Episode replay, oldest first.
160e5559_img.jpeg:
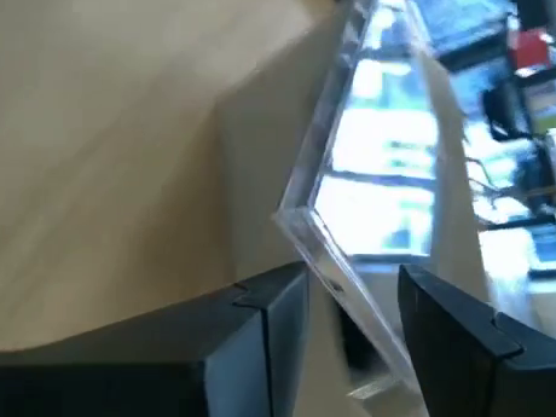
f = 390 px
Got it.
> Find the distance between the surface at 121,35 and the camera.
The depth is 16.0 cm.
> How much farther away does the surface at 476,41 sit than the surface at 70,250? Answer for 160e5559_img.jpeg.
Depth difference is 227.8 cm.
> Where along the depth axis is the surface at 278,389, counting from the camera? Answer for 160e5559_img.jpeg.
It's roughly 6.9 cm from the lens.
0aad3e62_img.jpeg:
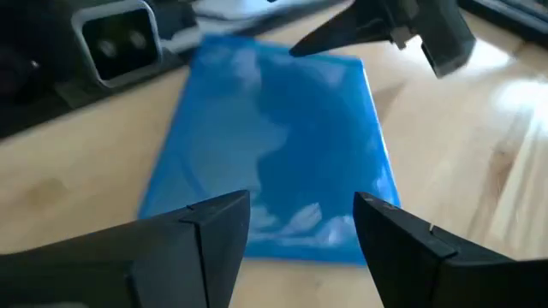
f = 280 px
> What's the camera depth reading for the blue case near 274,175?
Estimated at 16.2 cm.
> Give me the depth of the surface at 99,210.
The surface at 99,210 sits about 13.5 cm away.
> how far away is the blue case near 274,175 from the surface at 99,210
Looks like 9.1 cm.
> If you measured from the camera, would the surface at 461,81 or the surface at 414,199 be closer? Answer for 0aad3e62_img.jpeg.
Should be the surface at 414,199.
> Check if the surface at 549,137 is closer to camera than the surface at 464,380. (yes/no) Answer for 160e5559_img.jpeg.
no
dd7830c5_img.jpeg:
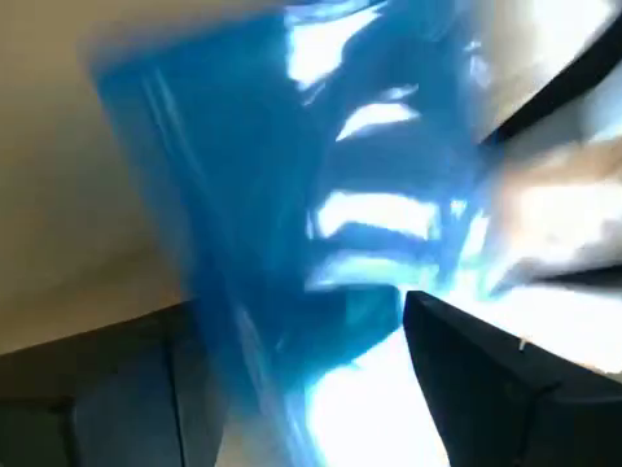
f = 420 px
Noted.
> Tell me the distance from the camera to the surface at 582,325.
Depth: 33.6 cm.
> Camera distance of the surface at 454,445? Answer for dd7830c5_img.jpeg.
I'd estimate 8.3 cm.
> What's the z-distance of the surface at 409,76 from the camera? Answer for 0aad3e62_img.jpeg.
Estimated at 26.0 cm.
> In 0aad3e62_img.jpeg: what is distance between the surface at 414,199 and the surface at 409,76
Close to 14.0 cm.
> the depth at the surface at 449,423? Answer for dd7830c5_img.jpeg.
It's roughly 8.5 cm from the lens.
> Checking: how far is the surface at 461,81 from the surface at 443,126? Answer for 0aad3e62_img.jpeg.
It comes to 8.3 cm.
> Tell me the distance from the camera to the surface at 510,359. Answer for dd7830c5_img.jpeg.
That's 6.9 cm.
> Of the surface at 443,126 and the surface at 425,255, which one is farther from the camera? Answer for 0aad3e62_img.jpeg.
That's the surface at 443,126.
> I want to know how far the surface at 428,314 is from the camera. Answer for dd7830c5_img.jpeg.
9.2 cm.
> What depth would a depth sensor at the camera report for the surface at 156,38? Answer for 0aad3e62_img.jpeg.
It's 17.9 cm away.
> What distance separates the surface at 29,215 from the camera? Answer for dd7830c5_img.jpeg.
Its depth is about 7.8 cm.
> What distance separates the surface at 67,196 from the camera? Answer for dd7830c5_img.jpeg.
8.2 cm or so.
